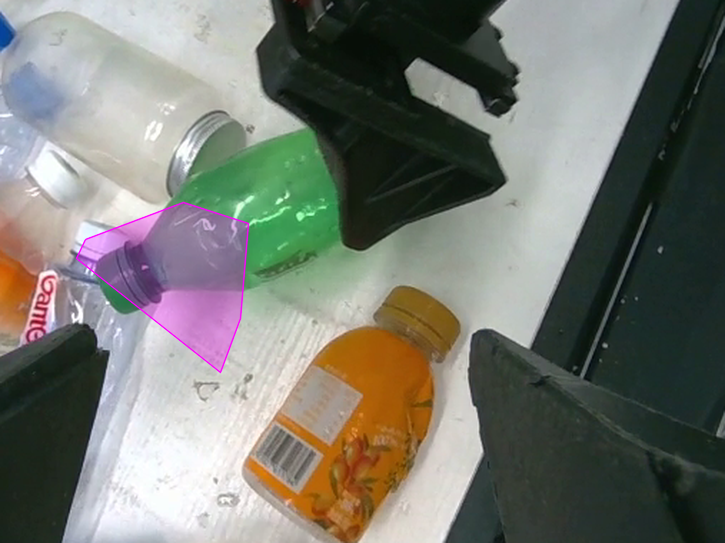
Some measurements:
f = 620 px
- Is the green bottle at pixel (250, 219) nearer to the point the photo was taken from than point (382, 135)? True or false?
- false
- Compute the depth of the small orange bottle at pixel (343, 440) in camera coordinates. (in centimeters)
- 26.3 cm
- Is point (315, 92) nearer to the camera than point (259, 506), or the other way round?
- point (315, 92)
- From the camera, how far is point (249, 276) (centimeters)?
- 27.7 cm
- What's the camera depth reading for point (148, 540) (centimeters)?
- 32.2 cm
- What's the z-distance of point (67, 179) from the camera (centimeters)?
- 32.3 cm
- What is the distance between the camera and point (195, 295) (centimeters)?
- 34.7 cm
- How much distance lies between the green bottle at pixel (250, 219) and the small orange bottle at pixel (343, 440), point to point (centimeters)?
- 10.3 cm
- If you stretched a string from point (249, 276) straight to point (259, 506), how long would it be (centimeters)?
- 12.9 cm
